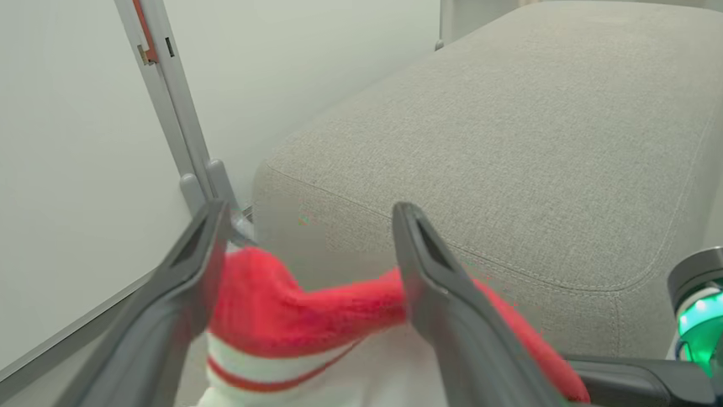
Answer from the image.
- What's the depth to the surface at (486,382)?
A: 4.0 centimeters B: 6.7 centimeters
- B
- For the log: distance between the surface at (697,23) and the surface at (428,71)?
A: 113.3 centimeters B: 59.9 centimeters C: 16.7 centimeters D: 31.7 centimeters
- B
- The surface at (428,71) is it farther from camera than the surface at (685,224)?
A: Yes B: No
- A
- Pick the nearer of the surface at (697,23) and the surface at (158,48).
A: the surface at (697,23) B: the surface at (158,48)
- B
